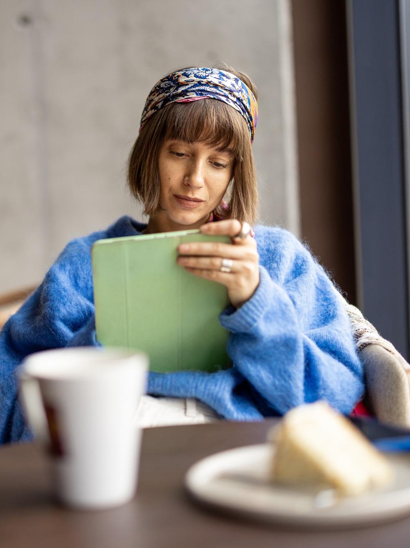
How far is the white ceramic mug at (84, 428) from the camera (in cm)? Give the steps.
Edges: (84, 347), (84, 509)
Physical span: about 13.3 cm
Apparent span = 509 - 347 = 162 px
Focal length: about 760 px
Depth = focal length * physical span / apparent span = 760 * 13.3 / 162 = 62.4 cm
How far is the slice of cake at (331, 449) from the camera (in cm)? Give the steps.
Edges: (270, 469), (392, 469)
Physical span: about 10.1 cm
Apparent span = 392 - 270 = 122 px
Depth = focal length * physical span / apparent span = 760 * 10.1 / 122 = 62.9 cm
